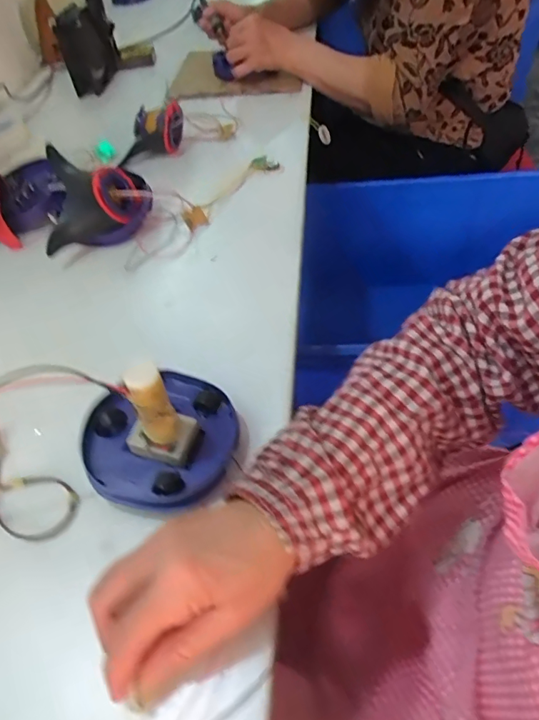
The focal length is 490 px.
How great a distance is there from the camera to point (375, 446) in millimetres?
314

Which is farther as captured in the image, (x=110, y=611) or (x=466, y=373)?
(x=466, y=373)

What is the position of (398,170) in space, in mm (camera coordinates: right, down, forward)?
(223, -327, 860)

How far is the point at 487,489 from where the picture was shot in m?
0.482

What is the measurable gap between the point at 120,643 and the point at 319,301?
0.724 metres

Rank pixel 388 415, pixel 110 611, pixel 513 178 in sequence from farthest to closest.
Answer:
pixel 513 178, pixel 388 415, pixel 110 611

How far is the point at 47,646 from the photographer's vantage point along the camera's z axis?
0.292 m

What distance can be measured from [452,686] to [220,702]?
0.636 ft

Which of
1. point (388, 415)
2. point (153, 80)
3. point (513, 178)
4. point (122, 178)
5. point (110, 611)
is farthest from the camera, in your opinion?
point (153, 80)

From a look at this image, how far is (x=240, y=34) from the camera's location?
2.643ft

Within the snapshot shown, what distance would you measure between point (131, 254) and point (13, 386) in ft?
0.971

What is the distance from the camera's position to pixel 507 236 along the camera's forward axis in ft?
2.978

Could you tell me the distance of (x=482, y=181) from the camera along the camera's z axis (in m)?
0.863

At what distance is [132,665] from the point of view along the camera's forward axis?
0.250 meters

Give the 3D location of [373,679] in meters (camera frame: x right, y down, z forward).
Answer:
(0.088, 0.270, 0.417)

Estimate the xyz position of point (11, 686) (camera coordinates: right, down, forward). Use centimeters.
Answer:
(-14.8, 18.7, 28.0)

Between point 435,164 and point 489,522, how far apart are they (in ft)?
2.244

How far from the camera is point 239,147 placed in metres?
0.714

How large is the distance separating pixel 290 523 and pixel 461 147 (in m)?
0.845

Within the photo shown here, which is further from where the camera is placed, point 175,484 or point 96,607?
point 175,484

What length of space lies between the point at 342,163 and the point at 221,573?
70.8cm

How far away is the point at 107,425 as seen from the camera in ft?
1.185

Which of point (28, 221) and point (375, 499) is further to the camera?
point (28, 221)
